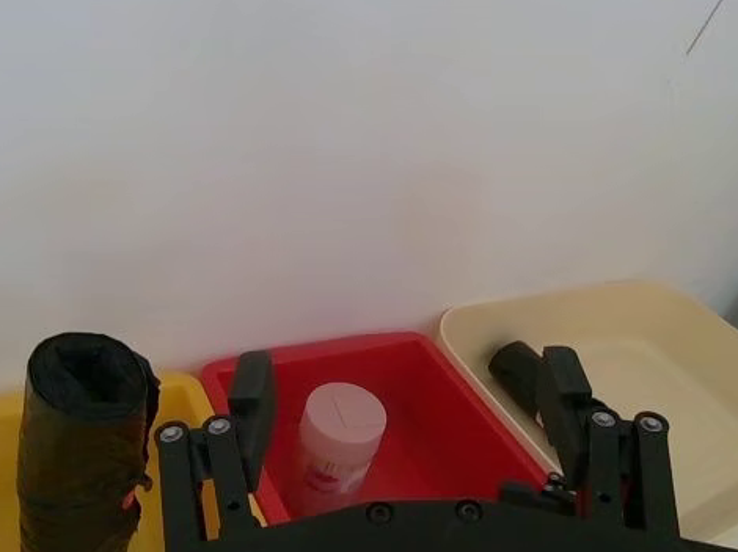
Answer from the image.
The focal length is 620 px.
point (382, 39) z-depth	33.8 cm
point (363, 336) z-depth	47.5 cm
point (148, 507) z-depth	38.1 cm
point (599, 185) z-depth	53.2 cm
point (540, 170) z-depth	48.0 cm
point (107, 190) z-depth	29.9 cm
